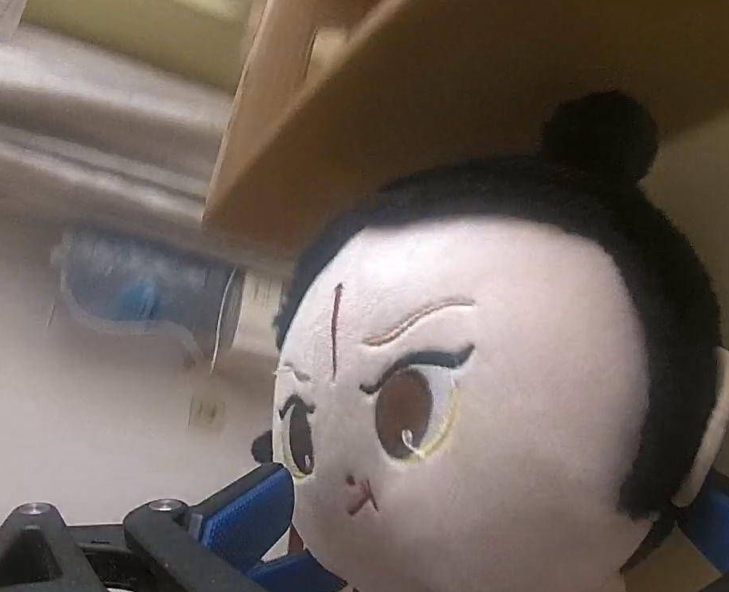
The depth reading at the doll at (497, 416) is one hundred six millimetres.
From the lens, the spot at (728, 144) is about one hundred ninety-three millimetres away.
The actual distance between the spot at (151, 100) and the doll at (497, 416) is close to one thousand two hundred seventy-three millimetres.
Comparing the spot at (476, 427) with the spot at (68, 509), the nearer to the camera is the spot at (476, 427).
